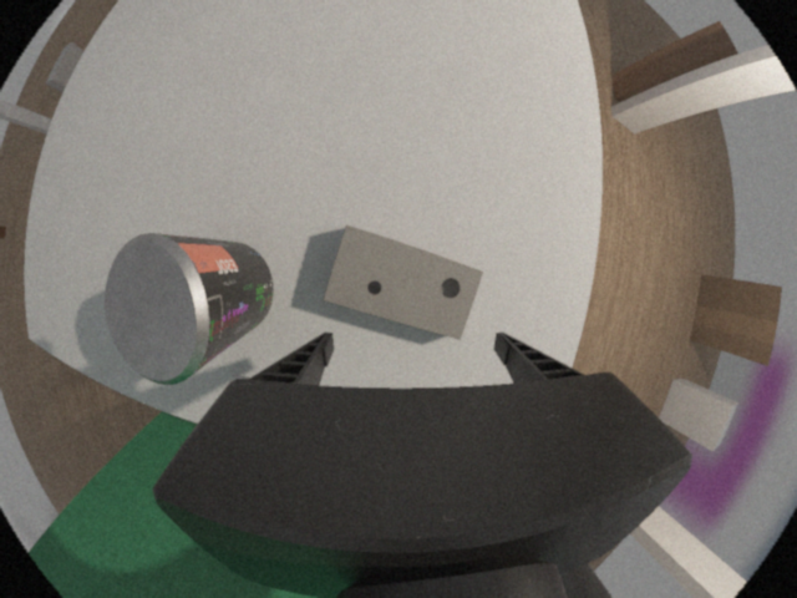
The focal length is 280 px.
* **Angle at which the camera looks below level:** 78°
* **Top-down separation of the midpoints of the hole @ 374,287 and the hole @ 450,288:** 56 mm
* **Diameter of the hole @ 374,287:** 10 mm
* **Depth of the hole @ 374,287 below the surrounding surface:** 10 mm
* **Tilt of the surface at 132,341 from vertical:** 90°
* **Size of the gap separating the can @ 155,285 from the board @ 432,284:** 41 mm
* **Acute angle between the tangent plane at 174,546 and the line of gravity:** 0°
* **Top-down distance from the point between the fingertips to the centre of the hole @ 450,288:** 45 mm
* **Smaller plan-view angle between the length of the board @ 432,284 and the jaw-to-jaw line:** 18°
